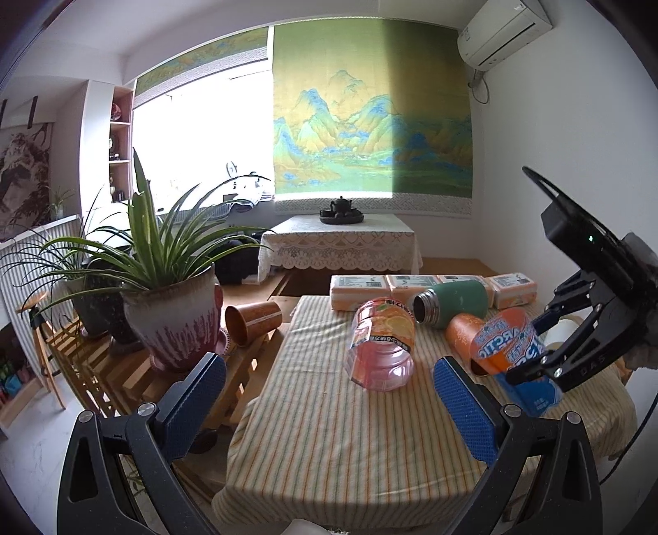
Which has the larger distance to the camera, the surface at <160, 240> or the brown cup @ <253, 321>? Tell me briefly.
The brown cup @ <253, 321> sits farther back.

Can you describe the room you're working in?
I'm in a bright room with a table covered by a striped cloth, which holds a pink-tinted bottle, a green flask, packages and other containers. A spiky-leaved potted plant stands on a wooden surface to the left, and a low table with a lace-edged cloth sits by the window. A blind with a blue and green mountain landscape hangs at the back, with an air conditioner high on the wall to the right.

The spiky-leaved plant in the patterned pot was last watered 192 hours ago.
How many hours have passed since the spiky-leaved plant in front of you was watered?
It was last watered 192 hours ago.

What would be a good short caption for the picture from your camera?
Robot grippers at a cluttered striped table

i need the depth for the green flask @ <452, 303>
[centimetres] A rough figure will do. Tell me briefly.
I'd estimate 36 centimeters.

How far off is the potted plant @ <173, 305> from whoever took this picture (centimetres)? A rough figure will do. Tell me briefly.
About 27 centimeters from the camera.

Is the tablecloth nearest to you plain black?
No, it's a pale cloth with stripes.

